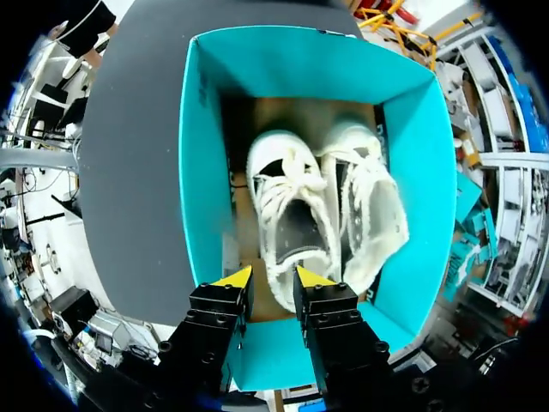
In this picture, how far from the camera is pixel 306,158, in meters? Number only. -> 0.206
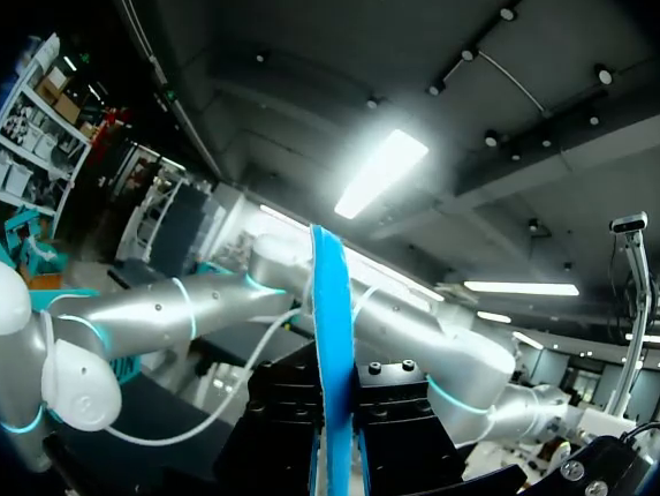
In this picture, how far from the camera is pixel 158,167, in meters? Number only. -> 3.841
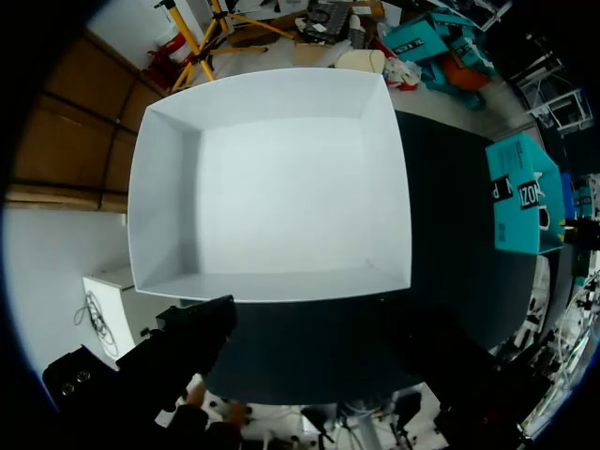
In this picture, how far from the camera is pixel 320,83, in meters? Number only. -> 0.233
